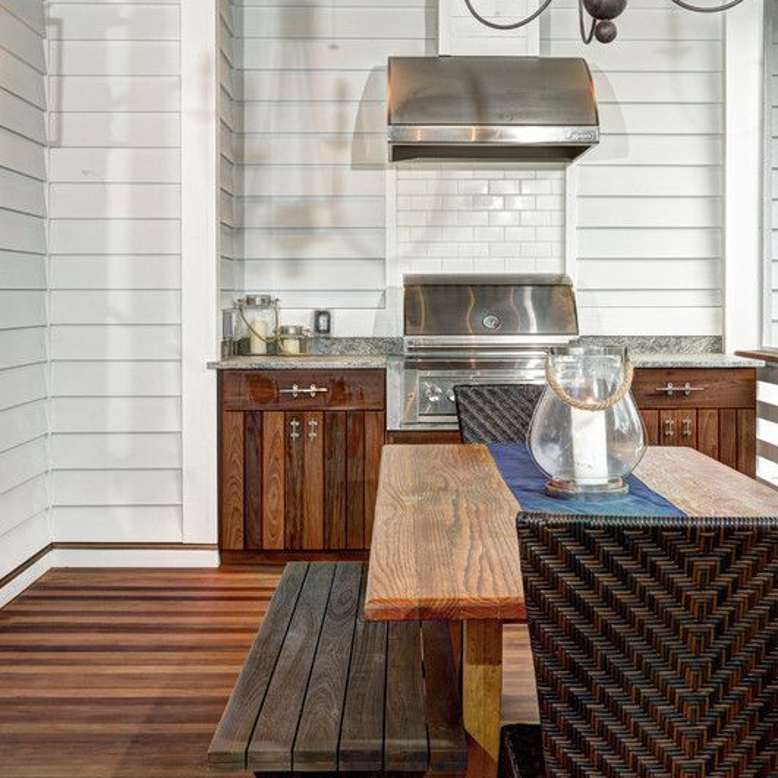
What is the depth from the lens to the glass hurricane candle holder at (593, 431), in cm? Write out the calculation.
Opposite edges: (590, 348), (590, 498)
Physical size parallel to the image plane ≈ 30.6 cm
Apparent size = 498 − 348 = 150 px
Focal length ≈ 1080 px
Depth = focal length × physical size ÷ apparent size = 1080 × 30.6 ÷ 150 = 220.3 cm
